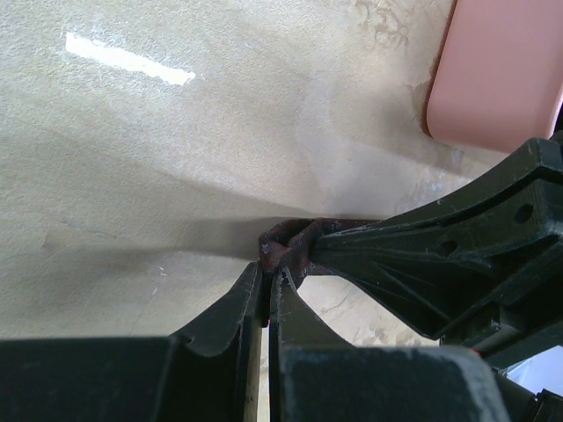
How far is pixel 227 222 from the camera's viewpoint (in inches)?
6.82

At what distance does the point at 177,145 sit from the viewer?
0.482 ft

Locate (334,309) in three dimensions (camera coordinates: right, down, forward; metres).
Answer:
(0.035, 0.070, 0.250)

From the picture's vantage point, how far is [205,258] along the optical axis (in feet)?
0.562

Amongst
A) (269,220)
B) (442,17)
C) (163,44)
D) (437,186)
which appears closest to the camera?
(163,44)

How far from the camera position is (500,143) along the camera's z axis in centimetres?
21.2

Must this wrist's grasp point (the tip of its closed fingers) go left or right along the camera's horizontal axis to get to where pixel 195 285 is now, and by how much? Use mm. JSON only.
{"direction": "left", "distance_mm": 38}

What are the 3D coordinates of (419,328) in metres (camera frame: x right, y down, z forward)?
(0.069, 0.060, 0.180)

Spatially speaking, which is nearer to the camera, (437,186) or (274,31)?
(274,31)

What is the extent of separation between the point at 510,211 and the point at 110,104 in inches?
6.08

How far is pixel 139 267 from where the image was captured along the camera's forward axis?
0.152m

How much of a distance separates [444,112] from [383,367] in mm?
242

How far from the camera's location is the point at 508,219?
12.5 centimetres

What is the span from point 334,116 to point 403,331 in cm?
23.2

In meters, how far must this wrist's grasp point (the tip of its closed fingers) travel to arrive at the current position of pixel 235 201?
0.043

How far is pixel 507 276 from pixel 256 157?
0.121m

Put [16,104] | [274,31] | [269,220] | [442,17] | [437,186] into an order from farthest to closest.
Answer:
1. [437,186]
2. [442,17]
3. [269,220]
4. [274,31]
5. [16,104]

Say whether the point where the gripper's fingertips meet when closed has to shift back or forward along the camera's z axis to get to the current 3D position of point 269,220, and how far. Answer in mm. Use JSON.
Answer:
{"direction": "forward", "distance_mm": 42}

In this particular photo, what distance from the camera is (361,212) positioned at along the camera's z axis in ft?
0.780

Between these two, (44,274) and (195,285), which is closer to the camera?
(44,274)

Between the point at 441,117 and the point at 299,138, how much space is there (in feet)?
0.381

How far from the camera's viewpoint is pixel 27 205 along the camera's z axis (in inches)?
4.72

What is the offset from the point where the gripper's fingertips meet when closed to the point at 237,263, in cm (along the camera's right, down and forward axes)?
(-1.8, 0.2, 3.6)

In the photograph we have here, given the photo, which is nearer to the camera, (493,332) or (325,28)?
(493,332)

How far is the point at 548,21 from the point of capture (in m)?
0.187

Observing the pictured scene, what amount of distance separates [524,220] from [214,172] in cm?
12.7

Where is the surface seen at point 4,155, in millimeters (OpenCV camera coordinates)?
(-94, -19, 112)
